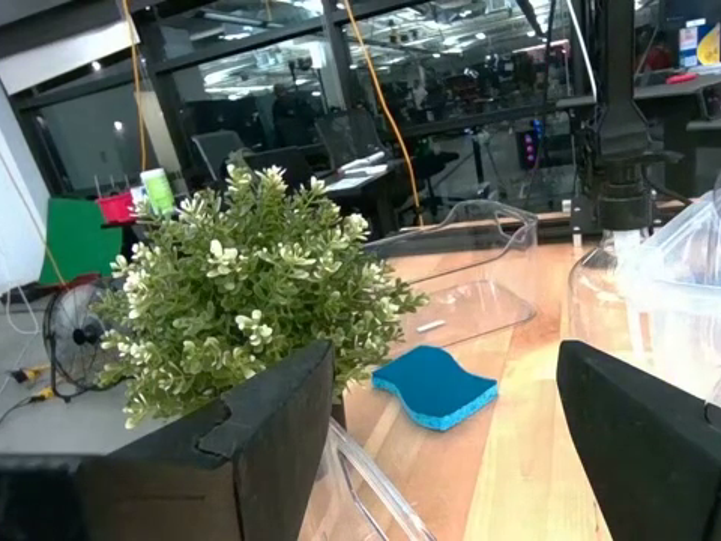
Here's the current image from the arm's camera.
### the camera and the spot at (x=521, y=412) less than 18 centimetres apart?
Nope

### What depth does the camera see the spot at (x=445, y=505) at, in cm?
30.4

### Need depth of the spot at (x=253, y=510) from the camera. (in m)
0.064

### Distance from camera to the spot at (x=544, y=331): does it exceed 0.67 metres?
Nope

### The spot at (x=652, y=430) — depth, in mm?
68

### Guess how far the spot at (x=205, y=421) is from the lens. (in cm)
6.8

